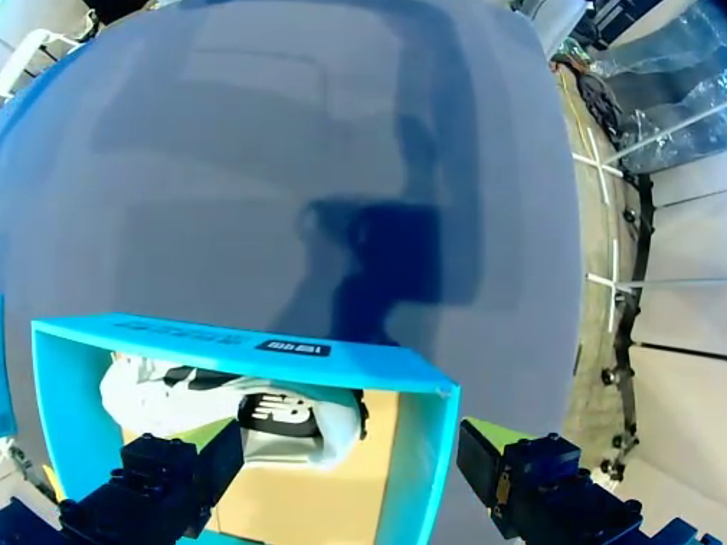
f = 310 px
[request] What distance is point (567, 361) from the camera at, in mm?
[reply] 319 millimeters
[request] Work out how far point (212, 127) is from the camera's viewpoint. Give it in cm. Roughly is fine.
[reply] 32 centimeters
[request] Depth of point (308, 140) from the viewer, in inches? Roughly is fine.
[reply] 13 inches
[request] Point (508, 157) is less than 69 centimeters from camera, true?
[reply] yes
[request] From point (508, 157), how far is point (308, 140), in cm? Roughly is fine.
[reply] 25 centimeters
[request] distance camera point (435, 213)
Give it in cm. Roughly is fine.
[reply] 32 centimeters
